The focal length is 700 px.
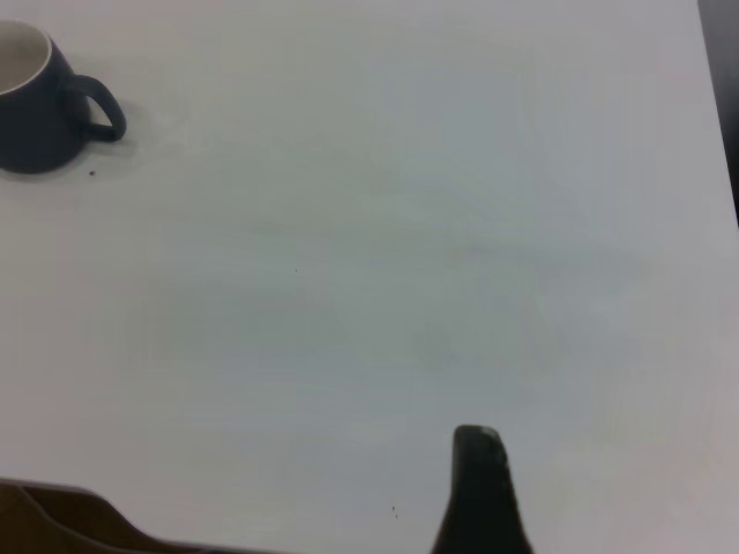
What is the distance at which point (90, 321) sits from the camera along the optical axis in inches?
19.65

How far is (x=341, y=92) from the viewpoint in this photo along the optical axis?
61.0 cm

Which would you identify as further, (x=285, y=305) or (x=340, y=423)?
(x=285, y=305)

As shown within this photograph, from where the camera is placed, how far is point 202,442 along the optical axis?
18.11 inches

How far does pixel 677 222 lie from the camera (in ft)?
1.82

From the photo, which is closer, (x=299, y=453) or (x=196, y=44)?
(x=299, y=453)

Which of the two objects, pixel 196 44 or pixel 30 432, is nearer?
pixel 30 432

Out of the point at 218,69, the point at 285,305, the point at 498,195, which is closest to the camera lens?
the point at 285,305

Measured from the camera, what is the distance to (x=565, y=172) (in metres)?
0.58

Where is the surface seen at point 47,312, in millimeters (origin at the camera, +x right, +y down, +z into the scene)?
(-223, 21, 501)

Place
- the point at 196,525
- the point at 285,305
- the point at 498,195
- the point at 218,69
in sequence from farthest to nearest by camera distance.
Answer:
1. the point at 218,69
2. the point at 498,195
3. the point at 285,305
4. the point at 196,525

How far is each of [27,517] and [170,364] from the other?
0.411 ft

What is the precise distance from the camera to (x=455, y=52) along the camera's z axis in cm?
63.8

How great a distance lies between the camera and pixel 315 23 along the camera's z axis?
2.130ft

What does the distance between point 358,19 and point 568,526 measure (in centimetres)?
47.0

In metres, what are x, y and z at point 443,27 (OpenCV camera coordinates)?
(0.074, -0.237, 0.652)

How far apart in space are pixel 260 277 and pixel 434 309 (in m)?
0.13

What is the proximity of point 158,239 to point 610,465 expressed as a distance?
358 mm

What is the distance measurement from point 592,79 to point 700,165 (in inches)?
4.73

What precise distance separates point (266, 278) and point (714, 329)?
327 millimetres

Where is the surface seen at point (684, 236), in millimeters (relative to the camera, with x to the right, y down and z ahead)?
(249, -37, 550)

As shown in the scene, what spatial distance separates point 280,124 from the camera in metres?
0.59

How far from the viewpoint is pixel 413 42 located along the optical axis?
642 mm
